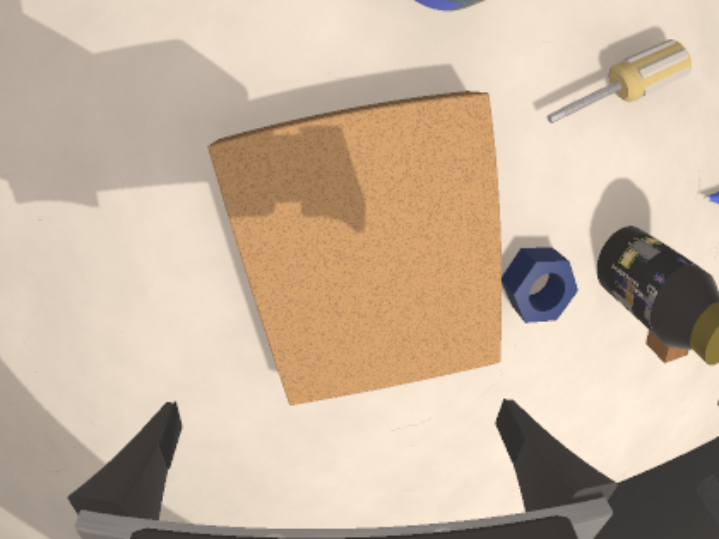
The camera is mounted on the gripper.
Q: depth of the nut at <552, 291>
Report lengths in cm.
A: About 24.7 centimeters
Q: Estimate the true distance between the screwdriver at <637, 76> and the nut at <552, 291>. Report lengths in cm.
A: About 13.6 centimeters
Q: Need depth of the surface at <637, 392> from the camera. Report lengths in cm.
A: About 31.3 centimeters
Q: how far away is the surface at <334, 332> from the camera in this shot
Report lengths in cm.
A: About 21.8 centimeters
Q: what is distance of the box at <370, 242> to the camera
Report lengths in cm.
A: About 20.0 centimeters
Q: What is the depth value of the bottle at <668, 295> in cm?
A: About 19.0 centimeters
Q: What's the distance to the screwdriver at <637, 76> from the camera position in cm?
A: About 18.4 centimeters
